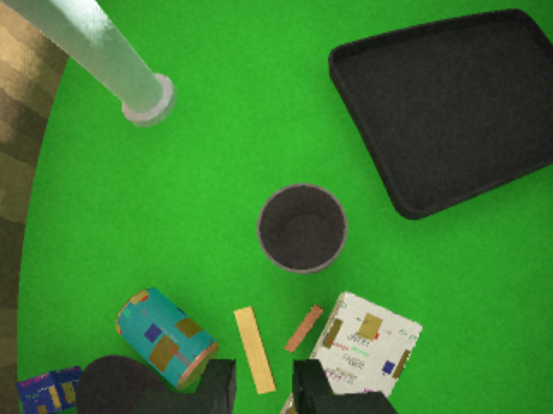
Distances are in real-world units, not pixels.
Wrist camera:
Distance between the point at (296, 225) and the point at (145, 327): 21 centimeters
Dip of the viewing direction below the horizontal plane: 73°
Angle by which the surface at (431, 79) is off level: 0°
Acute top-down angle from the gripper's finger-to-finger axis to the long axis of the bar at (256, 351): 73°
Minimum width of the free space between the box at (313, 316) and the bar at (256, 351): 3 centimeters
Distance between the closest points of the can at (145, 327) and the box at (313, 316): 8 centimeters
